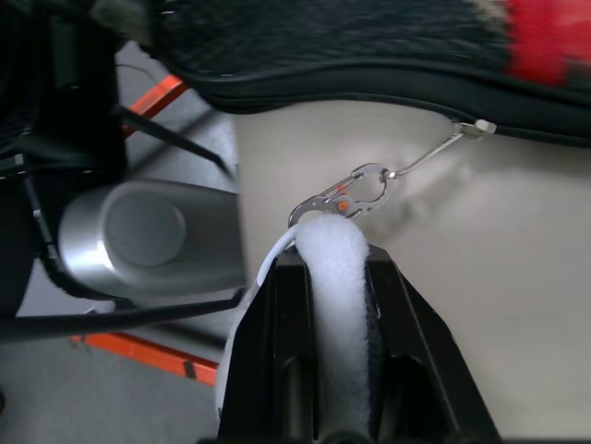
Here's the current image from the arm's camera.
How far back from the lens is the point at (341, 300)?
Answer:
72 mm.
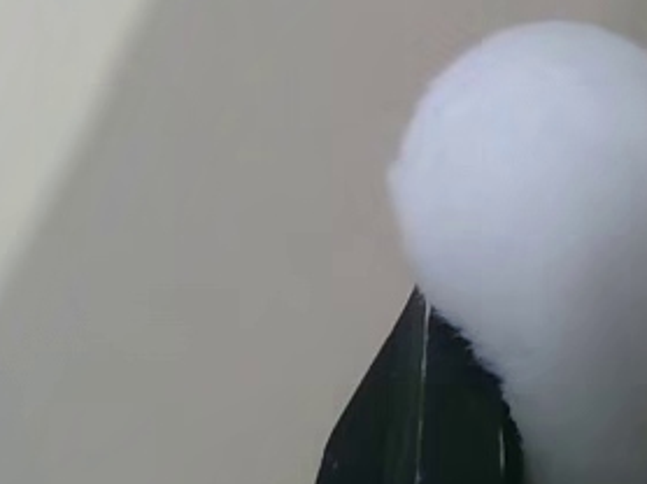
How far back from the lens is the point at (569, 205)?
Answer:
63 mm.
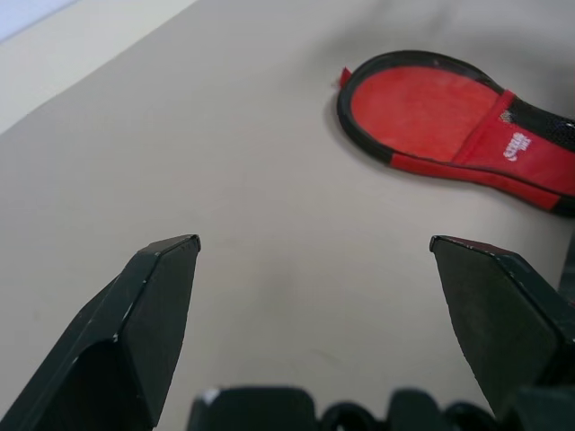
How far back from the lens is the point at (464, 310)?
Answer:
85 mm.
